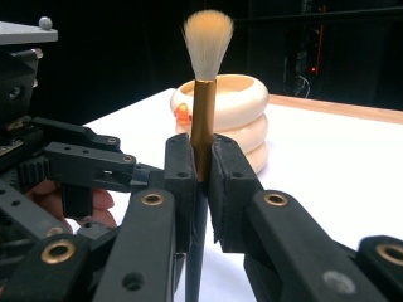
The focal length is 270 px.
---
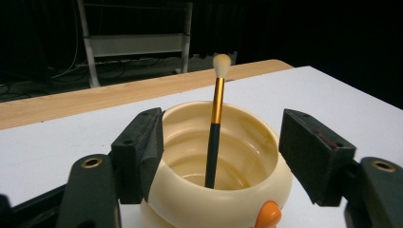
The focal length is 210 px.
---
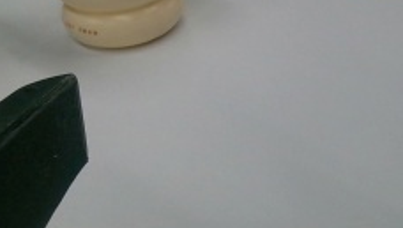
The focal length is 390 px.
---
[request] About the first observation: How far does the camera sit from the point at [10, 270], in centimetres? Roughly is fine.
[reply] 9
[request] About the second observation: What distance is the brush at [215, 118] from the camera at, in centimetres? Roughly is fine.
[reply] 16
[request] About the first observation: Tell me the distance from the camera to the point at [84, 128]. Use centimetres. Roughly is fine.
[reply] 16
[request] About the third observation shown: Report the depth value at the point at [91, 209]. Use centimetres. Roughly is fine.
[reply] 20
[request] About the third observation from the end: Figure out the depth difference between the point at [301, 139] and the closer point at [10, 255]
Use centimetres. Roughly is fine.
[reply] 28
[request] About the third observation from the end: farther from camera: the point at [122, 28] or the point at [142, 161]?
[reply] point at [122, 28]
